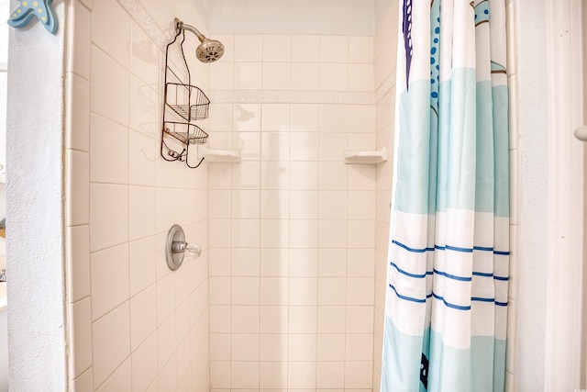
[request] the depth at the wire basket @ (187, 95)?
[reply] 43.2 inches
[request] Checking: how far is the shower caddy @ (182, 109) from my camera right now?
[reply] 39.4 inches
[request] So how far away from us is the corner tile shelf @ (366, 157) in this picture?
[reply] 48.5 inches
